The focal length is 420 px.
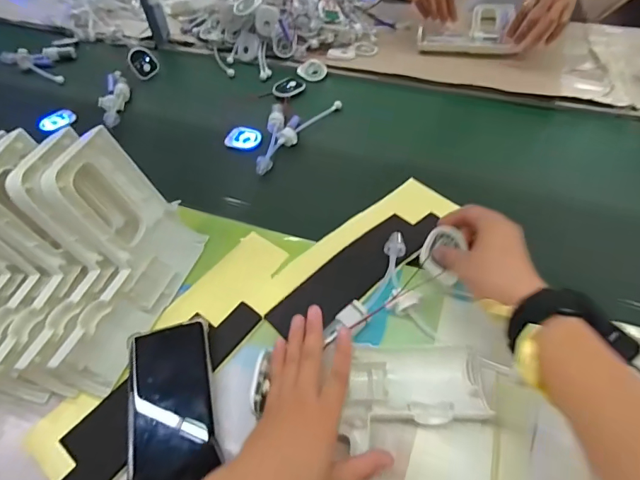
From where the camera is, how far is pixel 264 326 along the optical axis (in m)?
0.466

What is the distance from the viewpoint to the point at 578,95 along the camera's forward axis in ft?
2.234

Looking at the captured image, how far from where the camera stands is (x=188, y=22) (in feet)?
3.038

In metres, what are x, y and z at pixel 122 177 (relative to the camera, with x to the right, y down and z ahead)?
(-0.213, -0.070, 0.455)

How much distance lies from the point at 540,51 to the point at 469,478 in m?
0.777

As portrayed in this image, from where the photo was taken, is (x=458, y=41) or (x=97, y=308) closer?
(x=97, y=308)

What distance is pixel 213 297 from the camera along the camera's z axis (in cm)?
48.5

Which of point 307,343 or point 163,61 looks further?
point 163,61

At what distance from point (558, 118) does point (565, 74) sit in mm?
143

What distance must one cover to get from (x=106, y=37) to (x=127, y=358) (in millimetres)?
810

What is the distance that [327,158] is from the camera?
0.713 metres

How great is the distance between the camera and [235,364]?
443 mm

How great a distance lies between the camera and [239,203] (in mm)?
606

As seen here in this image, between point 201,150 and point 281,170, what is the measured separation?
13.0 centimetres

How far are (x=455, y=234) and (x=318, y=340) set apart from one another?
17.0cm

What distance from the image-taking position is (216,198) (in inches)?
23.40

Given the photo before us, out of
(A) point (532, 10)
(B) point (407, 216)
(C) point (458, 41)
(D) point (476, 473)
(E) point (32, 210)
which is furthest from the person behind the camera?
(C) point (458, 41)

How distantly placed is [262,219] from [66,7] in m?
0.811

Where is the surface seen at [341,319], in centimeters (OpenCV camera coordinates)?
(2.3, 8.0, 44.2)

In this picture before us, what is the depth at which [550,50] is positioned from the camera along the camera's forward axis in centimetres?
82.0

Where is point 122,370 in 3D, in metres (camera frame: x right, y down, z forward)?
(-0.196, 0.127, 0.441)

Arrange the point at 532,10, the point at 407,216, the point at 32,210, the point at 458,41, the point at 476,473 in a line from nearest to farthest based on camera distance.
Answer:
the point at 476,473
the point at 32,210
the point at 407,216
the point at 532,10
the point at 458,41
